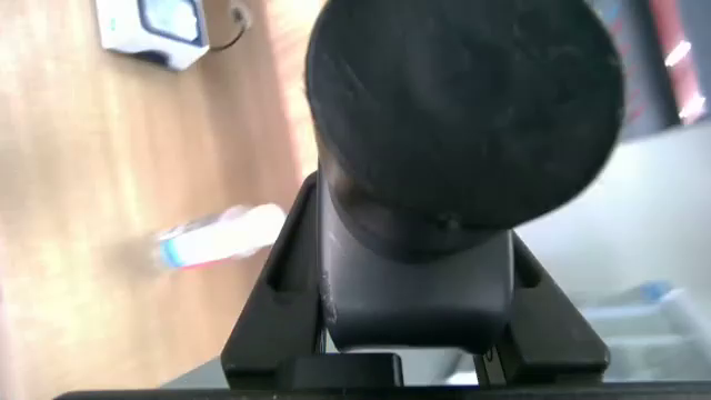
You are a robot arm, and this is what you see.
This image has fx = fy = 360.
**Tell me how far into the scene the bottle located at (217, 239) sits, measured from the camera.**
approximately 364 millimetres

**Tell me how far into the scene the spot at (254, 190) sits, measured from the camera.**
approximately 658 millimetres

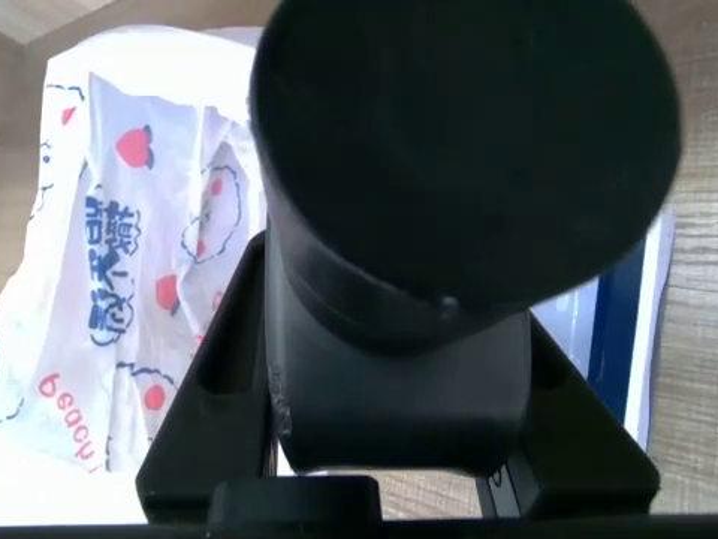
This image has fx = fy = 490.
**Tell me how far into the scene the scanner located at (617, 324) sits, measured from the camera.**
approximately 151 millimetres

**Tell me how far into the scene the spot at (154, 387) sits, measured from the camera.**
approximately 331 millimetres

